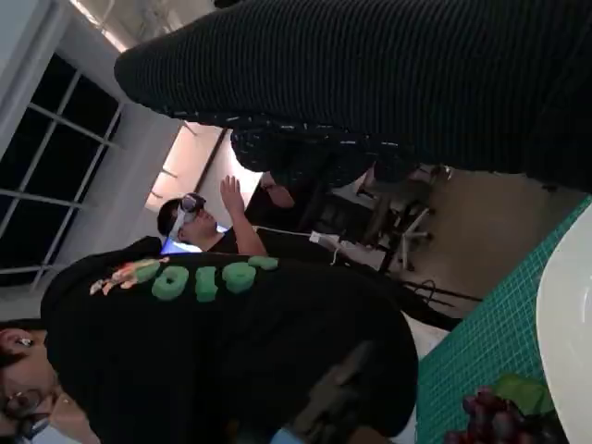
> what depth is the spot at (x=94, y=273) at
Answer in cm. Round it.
It's 59 cm away.
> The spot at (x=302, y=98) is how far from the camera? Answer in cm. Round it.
Roughly 7 cm from the viewpoint.
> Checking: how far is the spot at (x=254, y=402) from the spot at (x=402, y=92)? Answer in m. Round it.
It's about 0.47 m.
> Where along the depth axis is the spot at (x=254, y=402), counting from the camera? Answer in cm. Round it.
I'd say 45 cm.
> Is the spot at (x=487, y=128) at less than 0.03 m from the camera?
nope
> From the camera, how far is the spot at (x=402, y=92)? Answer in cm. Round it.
6 cm.
